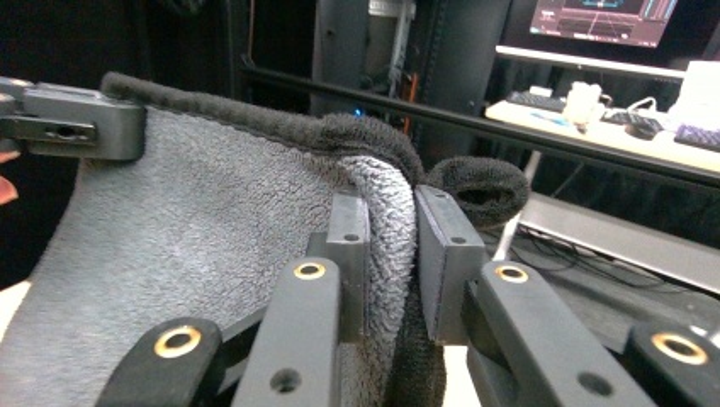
1. Please give distance of the towel at (213, 229) from the spot at (697, 321). Report lengths in mm. Tell me briefly.
roughly 1940 millimetres
2. Looking at this photo, is the spot at (80, 278) or the spot at (714, 150) farther from where the picture was taken? Answer in a sentence.
The spot at (714, 150) is deeper.
3. From the viewpoint of this shot, is the towel at (213, 229) under 60 millimetres away?
no
4. Could you estimate how much farther the spot at (697, 321) is from the camera than the spot at (214, 221) in mm? Tell me briefly.
1287 millimetres, approximately.
